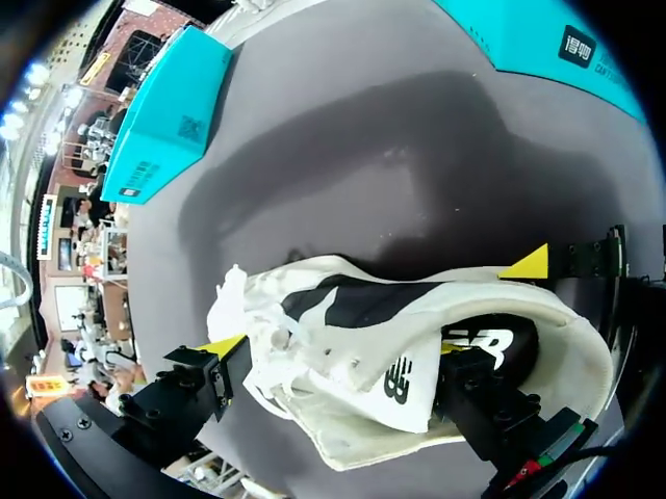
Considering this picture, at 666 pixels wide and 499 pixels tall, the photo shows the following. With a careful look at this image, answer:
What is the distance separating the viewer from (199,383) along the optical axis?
56 mm

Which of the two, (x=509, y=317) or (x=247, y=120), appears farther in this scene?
(x=247, y=120)

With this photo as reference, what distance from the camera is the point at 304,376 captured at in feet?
0.331

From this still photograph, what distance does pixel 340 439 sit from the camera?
0.075m

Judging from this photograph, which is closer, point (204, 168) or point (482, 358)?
point (482, 358)

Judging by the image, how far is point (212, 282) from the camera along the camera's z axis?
263mm

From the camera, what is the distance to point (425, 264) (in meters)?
0.156

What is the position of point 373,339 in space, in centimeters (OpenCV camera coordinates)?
(1.6, 3.3, 7.9)

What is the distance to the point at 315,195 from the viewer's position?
19.7 centimetres

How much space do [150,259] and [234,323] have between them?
0.428 meters

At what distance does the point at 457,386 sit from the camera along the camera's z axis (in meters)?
0.056

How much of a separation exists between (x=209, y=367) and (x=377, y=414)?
7.2cm

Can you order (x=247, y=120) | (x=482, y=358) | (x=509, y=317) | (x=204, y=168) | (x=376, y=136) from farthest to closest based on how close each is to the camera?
(x=204, y=168)
(x=247, y=120)
(x=376, y=136)
(x=509, y=317)
(x=482, y=358)

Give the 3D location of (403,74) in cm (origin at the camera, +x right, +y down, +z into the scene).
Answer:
(7.3, -18.2, 15.8)

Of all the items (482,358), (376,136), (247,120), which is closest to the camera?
(482,358)

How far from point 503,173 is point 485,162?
0.056ft

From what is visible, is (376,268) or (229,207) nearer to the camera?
(376,268)

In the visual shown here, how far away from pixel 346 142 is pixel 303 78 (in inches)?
5.06

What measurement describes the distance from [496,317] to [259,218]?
229 millimetres

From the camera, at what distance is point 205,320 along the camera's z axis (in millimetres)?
274

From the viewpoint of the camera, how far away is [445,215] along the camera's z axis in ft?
0.489

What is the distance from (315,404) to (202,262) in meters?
0.260

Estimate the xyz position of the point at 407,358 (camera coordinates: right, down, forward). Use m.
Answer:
(0.030, 0.040, 0.076)
